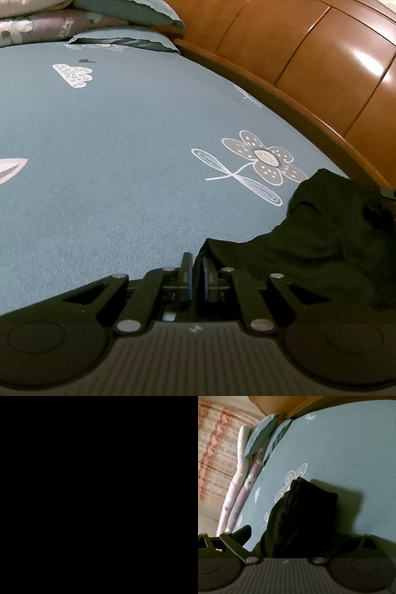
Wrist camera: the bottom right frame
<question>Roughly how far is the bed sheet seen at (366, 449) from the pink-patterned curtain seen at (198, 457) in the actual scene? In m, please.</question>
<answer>2.969 metres</answer>
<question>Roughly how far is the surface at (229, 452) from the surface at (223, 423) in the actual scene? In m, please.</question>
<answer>0.683 metres</answer>
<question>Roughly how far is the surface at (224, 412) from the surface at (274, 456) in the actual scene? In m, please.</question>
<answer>2.179 metres</answer>
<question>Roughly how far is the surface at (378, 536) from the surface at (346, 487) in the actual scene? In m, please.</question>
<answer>0.081 metres</answer>
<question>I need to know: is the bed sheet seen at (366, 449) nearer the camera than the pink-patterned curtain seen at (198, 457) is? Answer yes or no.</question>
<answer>yes</answer>
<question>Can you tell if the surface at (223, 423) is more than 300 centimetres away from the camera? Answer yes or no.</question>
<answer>no</answer>
